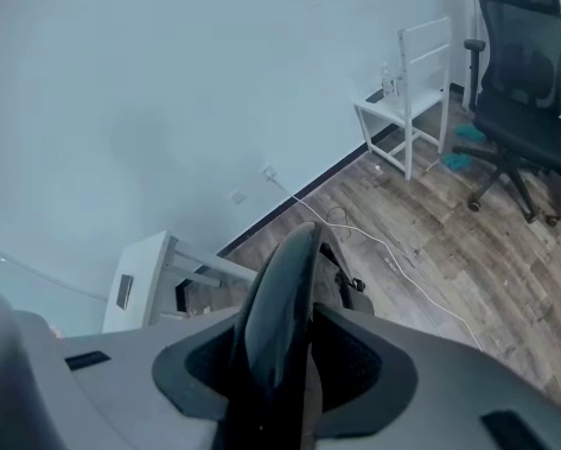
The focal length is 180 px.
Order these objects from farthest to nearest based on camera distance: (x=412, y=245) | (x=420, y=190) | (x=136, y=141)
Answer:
(x=420, y=190) > (x=412, y=245) > (x=136, y=141)

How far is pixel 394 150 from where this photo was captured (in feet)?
3.392

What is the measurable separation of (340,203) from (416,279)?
0.655 m

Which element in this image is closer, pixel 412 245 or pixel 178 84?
pixel 178 84

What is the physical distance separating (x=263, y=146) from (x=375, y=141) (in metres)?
0.880

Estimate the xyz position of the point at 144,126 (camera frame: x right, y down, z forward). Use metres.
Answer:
(-0.642, -0.447, 0.654)

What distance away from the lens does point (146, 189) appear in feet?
2.861

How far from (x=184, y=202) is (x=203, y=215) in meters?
0.160

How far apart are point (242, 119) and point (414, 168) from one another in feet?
3.651

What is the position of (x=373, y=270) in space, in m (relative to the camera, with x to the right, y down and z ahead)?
(0.498, 0.250, 0.889)

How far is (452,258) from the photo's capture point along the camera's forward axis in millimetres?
685

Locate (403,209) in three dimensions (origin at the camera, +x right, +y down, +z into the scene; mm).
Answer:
(731, -85, 924)

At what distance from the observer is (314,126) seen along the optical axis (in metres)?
0.968

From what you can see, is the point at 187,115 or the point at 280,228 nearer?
the point at 187,115

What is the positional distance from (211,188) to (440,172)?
1.447 m

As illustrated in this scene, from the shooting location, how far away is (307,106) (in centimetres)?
86.4

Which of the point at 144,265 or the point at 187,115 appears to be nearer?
the point at 144,265

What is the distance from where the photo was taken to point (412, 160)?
1.003 meters

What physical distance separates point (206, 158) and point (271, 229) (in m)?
0.704

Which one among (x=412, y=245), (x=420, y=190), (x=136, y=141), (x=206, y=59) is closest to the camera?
(x=206, y=59)

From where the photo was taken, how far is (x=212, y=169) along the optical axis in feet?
3.114

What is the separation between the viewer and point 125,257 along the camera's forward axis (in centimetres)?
82.2

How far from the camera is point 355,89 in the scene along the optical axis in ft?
2.812
